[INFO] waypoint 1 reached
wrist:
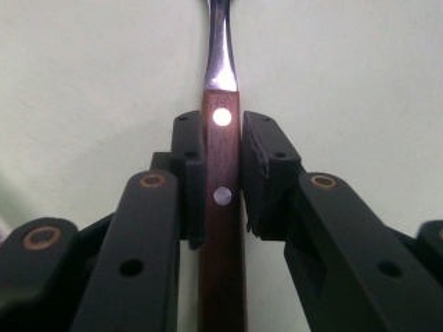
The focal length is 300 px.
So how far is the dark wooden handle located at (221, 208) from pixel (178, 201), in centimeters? The distance of the dark wooden handle located at (221, 208) from pixel (178, 201) is about 2.6 centimeters.
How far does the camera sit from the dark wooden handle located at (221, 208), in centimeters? Along the camera's viewing axis, the dark wooden handle located at (221, 208) is 9.5 centimeters out.
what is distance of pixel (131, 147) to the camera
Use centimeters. The camera is separated from pixel (131, 147) by 10.8 centimeters.
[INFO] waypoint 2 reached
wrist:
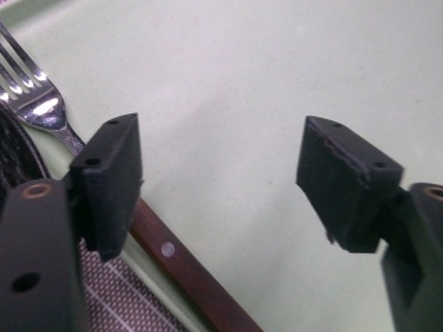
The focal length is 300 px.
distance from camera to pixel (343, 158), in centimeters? The depth of pixel (343, 158) is 8.9 centimeters.
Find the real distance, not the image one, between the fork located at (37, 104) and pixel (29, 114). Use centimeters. The fork located at (37, 104) and pixel (29, 114) sit about 0.7 centimeters from each other.
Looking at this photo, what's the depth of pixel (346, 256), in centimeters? From where the picture was taken, pixel (346, 256) is about 16.0 centimeters away.
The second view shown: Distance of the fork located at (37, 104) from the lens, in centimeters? The distance from the camera to the fork located at (37, 104) comes out to 14.2 centimeters.
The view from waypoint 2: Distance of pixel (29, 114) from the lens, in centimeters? The depth of pixel (29, 114) is 13.8 centimeters.
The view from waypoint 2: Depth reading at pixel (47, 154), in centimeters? The distance between the lens and pixel (47, 154) is 13.8 centimeters.
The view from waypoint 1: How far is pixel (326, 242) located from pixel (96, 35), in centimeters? The distance of pixel (326, 242) from pixel (96, 35) is about 10.7 centimeters.
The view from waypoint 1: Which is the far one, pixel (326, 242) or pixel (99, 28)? When pixel (326, 242) and pixel (99, 28) are compared by camera distance, the farther is pixel (99, 28).
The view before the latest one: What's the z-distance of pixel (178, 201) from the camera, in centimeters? The depth of pixel (178, 201) is 7.2 centimeters.
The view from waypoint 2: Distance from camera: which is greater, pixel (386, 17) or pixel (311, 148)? Of pixel (386, 17) and pixel (311, 148), the more distant from the viewpoint is pixel (386, 17).
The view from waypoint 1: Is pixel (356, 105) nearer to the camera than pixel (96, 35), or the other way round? Of pixel (96, 35) and pixel (356, 105), the one in front from the camera's view is pixel (96, 35).
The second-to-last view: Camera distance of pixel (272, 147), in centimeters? Relative to the camera, pixel (272, 147) sits at a depth of 8.5 centimeters.
